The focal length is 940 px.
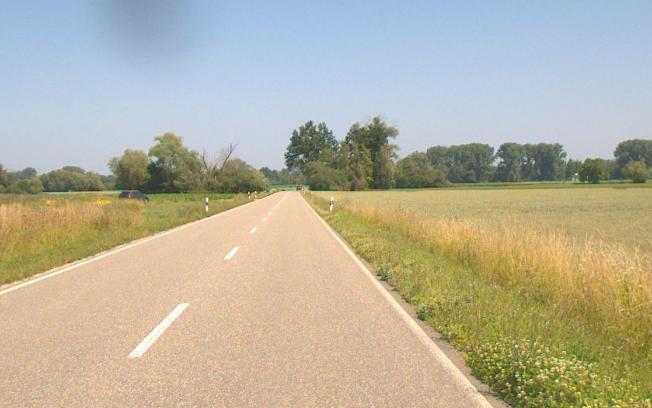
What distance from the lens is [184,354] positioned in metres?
8.76

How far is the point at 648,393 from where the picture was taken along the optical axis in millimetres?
6337

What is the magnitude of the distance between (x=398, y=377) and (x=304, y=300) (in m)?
5.22

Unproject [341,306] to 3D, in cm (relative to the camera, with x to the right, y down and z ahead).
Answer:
(20, 128, 1237)

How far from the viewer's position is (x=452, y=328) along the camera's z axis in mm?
10061

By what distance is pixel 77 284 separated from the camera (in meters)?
15.0

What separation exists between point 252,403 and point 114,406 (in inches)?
38.1

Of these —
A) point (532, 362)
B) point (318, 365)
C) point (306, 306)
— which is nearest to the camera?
point (532, 362)

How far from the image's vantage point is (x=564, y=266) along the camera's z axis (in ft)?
43.7

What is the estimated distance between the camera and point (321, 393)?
7.11m

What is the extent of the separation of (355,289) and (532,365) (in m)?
7.39

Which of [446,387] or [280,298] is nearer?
[446,387]

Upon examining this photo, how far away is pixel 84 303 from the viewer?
12578 millimetres

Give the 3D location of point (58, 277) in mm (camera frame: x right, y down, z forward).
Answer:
(-4618, 1211, 16248)

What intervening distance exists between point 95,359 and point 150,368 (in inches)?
27.5

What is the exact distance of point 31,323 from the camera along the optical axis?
35.1ft

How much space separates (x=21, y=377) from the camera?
7653 millimetres

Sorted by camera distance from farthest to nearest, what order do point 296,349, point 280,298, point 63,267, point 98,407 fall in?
point 63,267 > point 280,298 > point 296,349 > point 98,407

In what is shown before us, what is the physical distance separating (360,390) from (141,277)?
378 inches

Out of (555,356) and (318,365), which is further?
(318,365)

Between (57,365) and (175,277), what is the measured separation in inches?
318

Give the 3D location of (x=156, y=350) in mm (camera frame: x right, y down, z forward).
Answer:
(-1609, 1324, 8945)

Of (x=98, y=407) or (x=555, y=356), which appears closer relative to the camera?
(x=98, y=407)
